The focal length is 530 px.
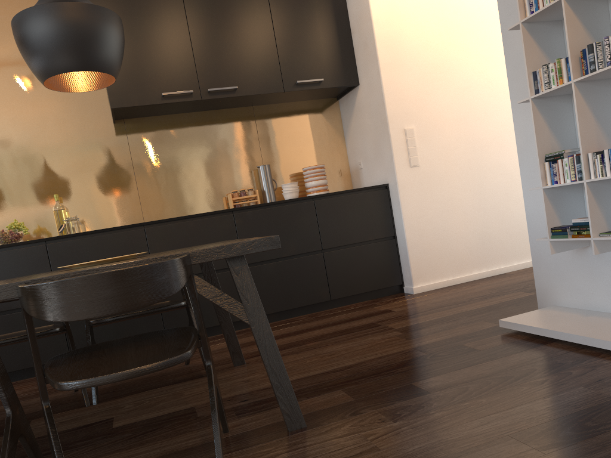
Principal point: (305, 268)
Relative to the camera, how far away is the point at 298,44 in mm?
4166

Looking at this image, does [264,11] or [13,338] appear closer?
[13,338]

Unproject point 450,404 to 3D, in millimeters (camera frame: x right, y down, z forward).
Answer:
(503, 471, 1826)

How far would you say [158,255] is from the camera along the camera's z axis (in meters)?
1.86

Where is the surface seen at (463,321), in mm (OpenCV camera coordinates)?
(896, 297, 2985)

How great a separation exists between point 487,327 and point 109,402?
77.0 inches

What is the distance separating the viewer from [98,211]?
420cm

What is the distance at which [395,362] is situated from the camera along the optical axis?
242 cm

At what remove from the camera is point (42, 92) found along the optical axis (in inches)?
159

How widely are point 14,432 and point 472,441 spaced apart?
1.36m

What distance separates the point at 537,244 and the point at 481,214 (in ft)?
5.19

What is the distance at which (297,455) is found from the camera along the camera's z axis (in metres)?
1.63

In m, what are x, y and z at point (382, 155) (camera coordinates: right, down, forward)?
(0.61, -0.90, 4.20)

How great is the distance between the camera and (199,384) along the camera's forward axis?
262 cm

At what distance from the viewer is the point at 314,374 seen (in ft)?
8.08

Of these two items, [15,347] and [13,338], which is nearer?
[13,338]

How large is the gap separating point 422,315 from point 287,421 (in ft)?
5.61

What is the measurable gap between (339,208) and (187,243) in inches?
46.8

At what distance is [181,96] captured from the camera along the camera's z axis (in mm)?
3907

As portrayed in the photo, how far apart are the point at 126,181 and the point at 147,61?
0.96 metres

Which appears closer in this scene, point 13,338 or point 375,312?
point 13,338

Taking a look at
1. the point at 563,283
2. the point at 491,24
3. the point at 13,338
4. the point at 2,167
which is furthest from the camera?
the point at 491,24

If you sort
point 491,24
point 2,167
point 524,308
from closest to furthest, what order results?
1. point 524,308
2. point 2,167
3. point 491,24
